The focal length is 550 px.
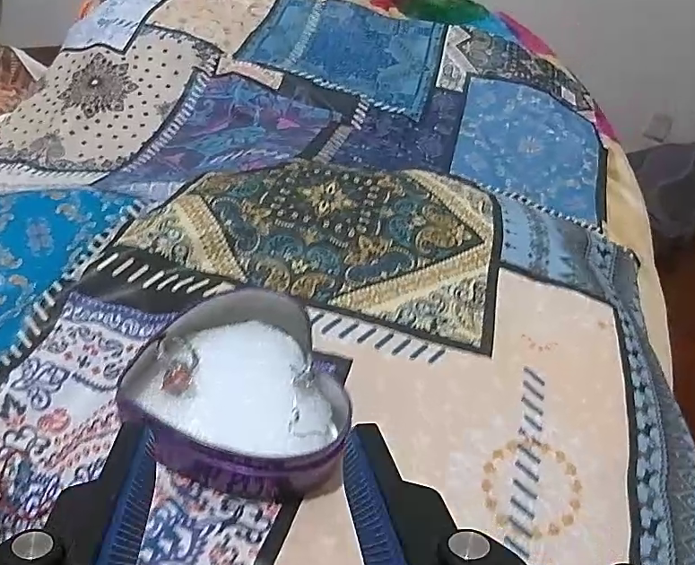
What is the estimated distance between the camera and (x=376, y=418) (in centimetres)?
26.8

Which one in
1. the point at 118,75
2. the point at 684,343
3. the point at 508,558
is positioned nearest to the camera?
the point at 508,558

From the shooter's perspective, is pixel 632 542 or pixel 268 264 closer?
pixel 632 542

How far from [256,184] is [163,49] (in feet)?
1.284

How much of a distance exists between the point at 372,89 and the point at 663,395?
52.5 cm

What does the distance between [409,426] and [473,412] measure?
0.037 metres

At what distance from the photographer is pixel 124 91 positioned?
0.607 metres

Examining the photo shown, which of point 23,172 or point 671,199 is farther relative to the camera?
point 671,199

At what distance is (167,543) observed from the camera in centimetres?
19.6

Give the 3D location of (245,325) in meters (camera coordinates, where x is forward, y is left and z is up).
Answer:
(0.276, 0.051, -0.021)

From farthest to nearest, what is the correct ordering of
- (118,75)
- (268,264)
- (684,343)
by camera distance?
(684,343), (118,75), (268,264)

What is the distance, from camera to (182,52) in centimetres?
64.3

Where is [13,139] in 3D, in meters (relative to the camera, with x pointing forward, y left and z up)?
(0.557, 0.389, 0.177)

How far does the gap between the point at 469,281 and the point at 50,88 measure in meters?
0.575

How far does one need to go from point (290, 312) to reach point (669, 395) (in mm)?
264

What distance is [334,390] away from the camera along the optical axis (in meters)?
0.243

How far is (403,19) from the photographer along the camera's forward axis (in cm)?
76.0

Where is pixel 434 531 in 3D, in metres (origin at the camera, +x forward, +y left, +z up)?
(0.085, -0.016, -0.041)

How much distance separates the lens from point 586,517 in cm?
23.6

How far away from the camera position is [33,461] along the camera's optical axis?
231 mm

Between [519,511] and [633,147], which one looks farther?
[633,147]

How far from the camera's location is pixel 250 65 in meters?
0.646

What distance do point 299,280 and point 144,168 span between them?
271 mm
